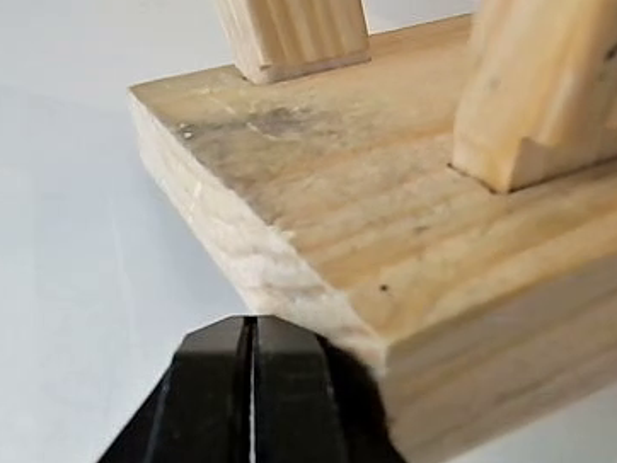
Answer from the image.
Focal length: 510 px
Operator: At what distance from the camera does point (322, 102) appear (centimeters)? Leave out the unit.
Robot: 14.2
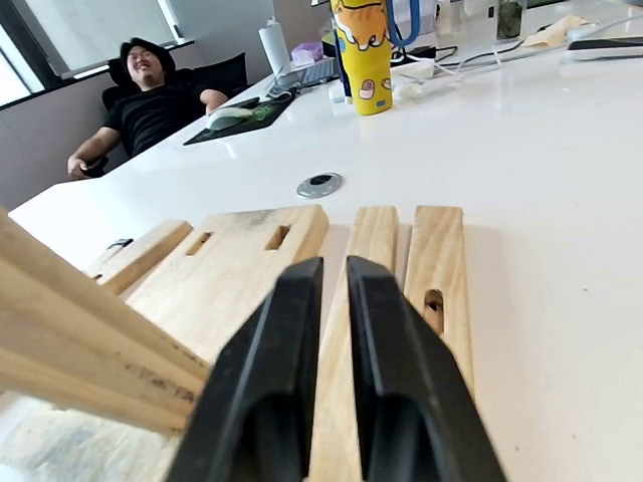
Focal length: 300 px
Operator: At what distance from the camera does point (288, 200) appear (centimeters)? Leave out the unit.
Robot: 36.2
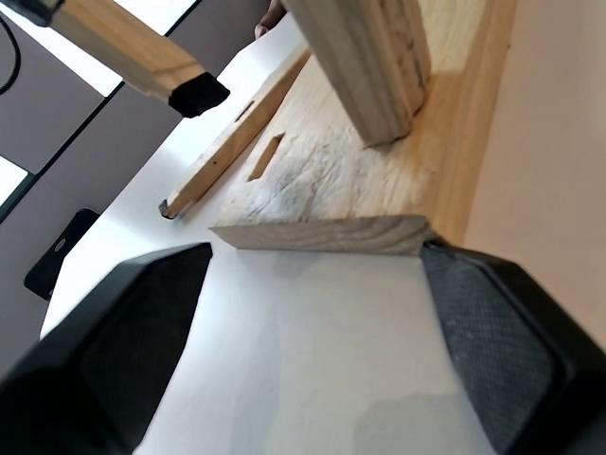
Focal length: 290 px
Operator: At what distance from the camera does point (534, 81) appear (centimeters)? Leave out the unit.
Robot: 11.6
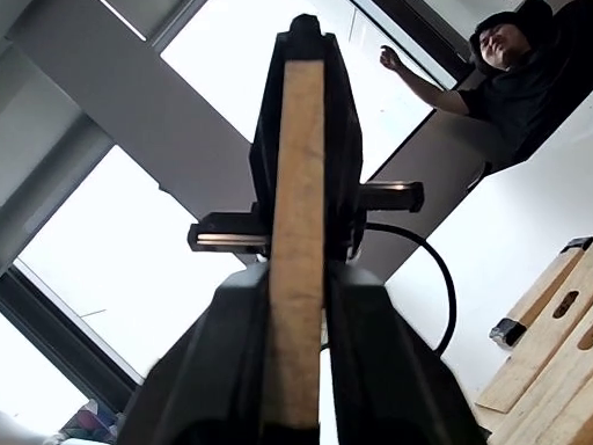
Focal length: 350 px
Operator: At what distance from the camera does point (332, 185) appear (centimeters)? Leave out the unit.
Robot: 12.1
